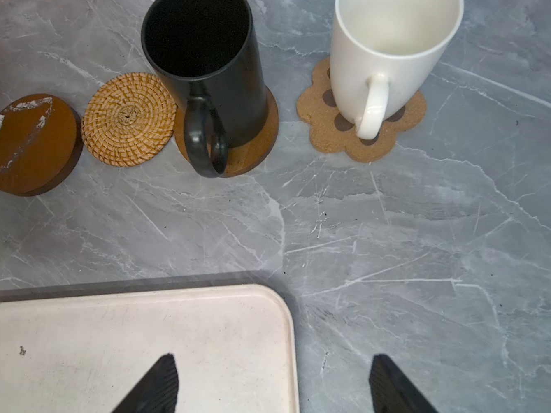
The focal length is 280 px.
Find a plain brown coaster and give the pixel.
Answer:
[256,142]

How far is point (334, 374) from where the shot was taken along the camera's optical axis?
0.229m

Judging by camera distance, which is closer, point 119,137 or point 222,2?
point 222,2

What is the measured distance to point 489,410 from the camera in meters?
0.211

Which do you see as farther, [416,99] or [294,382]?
[416,99]

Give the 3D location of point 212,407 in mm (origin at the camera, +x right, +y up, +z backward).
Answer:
(-53, -157, -229)

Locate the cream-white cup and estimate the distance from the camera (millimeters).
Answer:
(392, 45), 237 millimeters

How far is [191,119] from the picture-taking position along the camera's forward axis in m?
0.201

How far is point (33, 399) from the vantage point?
245 millimetres

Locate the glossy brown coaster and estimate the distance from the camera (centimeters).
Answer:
[29,142], 30.4 centimeters

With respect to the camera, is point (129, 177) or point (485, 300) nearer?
point (485, 300)

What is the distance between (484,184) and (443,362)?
0.505 ft

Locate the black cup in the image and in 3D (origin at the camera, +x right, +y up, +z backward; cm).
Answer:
[205, 58], at (-6.3, 12.5, -25.5)

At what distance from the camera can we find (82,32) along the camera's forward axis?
1.157 ft

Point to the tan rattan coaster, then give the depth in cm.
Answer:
[128, 119], 30.7 cm

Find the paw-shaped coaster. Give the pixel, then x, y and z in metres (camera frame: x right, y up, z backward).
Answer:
(333, 135), at (0.058, 0.066, -0.277)

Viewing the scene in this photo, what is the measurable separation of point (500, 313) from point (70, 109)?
0.461m

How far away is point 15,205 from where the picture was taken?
29.9cm

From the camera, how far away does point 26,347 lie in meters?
0.257

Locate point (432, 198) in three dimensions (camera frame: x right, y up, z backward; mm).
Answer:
(147, 7, -258)

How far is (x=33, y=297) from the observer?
27.1cm

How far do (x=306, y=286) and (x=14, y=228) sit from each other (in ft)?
1.008

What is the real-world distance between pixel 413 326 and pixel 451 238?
0.265 ft
